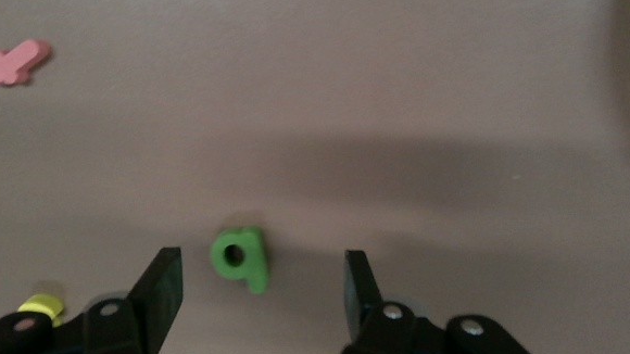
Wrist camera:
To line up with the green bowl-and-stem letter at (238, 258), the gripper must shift left.
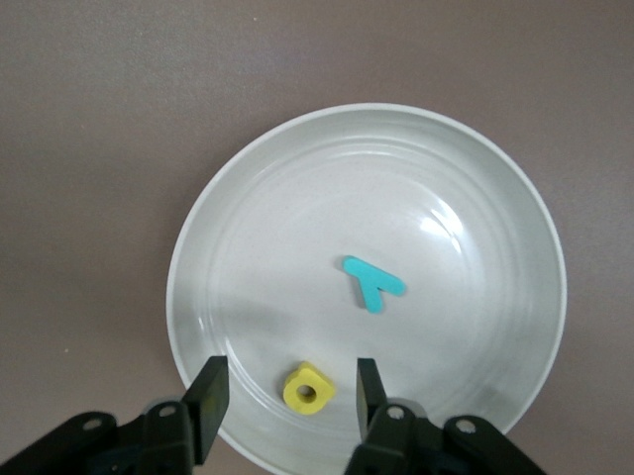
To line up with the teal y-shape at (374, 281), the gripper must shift right.
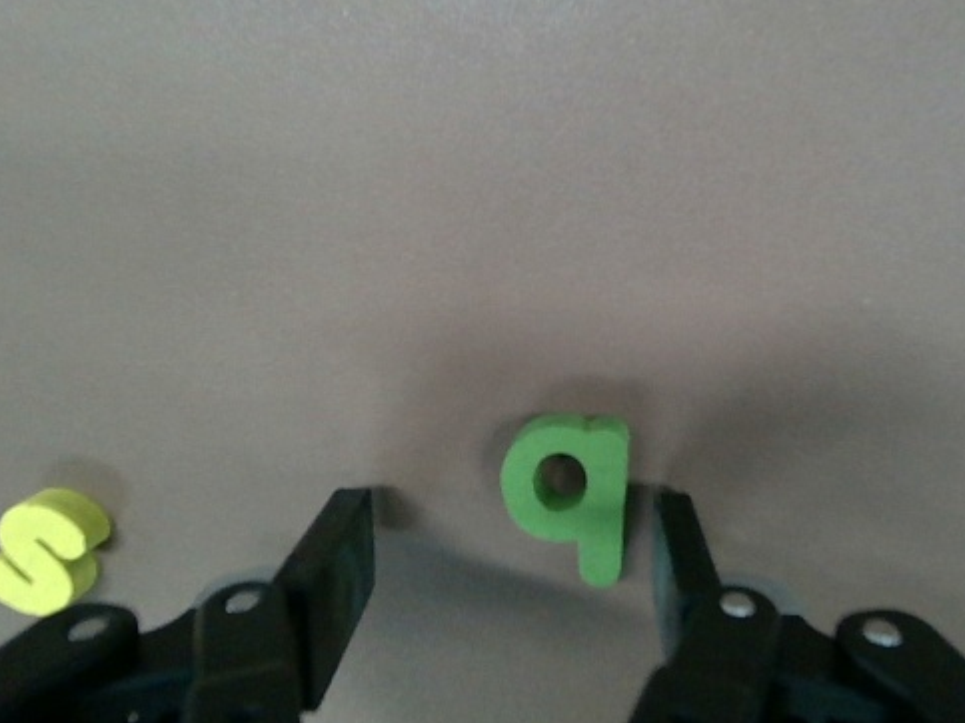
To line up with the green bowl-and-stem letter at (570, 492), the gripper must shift right.
